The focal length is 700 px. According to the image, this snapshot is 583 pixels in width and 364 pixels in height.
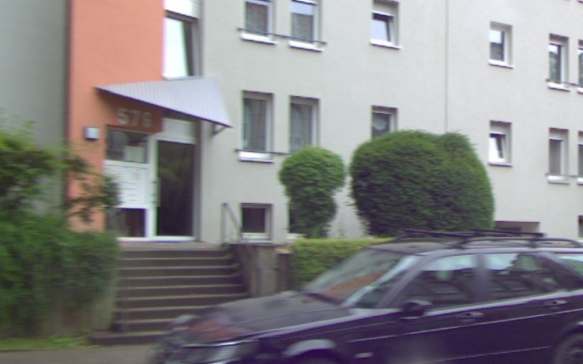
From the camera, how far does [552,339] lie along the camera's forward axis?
6.19m

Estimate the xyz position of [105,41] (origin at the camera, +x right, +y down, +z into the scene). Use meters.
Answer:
(-3.57, -2.64, 14.99)

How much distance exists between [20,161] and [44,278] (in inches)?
67.2

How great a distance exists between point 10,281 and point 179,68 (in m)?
6.92

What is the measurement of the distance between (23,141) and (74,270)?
3.63 m

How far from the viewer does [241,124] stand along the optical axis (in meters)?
17.1

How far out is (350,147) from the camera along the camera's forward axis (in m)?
17.4

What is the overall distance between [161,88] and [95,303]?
530 centimetres

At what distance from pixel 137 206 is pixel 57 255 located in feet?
26.0

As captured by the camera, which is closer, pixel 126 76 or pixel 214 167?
pixel 126 76

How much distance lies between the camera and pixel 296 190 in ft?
45.0

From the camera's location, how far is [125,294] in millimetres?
12043

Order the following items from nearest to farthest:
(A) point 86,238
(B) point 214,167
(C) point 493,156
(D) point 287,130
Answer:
(A) point 86,238, (B) point 214,167, (D) point 287,130, (C) point 493,156

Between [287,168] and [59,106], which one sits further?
[59,106]

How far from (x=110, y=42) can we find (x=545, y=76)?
12.0 m

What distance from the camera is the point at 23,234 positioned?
1119 cm

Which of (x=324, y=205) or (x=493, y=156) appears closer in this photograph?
(x=324, y=205)

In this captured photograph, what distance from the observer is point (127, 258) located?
526 inches

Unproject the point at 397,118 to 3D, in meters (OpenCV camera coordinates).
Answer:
(2.71, -1.58, 17.83)

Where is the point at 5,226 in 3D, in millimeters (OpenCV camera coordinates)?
(-3982, 631, 10962)

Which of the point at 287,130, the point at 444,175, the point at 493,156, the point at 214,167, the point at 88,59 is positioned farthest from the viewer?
the point at 493,156

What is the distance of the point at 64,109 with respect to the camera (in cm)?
1445

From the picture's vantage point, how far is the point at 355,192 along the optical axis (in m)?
14.0
